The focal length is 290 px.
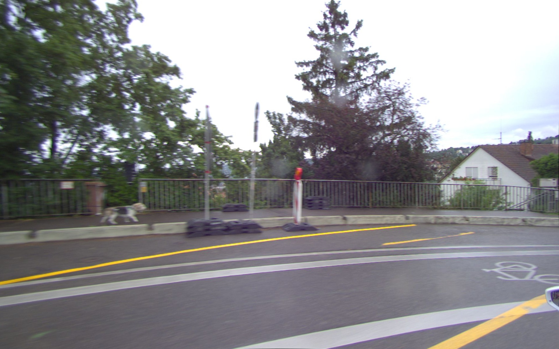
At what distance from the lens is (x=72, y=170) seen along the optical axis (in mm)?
8600

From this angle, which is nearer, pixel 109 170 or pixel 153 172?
pixel 109 170

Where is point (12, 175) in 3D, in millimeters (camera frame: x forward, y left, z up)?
(7442, 6972, 18)

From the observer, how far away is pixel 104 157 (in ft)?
29.7

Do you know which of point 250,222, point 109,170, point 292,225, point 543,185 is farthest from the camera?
point 543,185

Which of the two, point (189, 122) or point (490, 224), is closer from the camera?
point (490, 224)

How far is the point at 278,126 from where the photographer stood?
643 inches

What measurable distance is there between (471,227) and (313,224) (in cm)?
436

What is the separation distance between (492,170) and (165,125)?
3598cm

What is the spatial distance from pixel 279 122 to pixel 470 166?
1202 inches

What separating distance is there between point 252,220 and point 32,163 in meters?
6.06

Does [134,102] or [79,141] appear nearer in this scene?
[79,141]

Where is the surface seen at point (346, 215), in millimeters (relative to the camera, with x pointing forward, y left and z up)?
(7769, -1760, -1012)

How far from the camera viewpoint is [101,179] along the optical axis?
927 cm

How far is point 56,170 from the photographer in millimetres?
7856

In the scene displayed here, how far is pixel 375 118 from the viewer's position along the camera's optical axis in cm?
1080

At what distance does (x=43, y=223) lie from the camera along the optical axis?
7.51 meters

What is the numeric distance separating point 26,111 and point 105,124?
4.14 meters

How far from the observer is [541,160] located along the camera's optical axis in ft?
45.0

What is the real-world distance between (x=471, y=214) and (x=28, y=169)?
12412mm

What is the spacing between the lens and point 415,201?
11707 millimetres

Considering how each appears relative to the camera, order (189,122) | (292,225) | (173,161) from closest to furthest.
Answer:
(292,225) → (173,161) → (189,122)

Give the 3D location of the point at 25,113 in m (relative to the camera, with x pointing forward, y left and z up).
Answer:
(7.03, 6.28, 1.48)
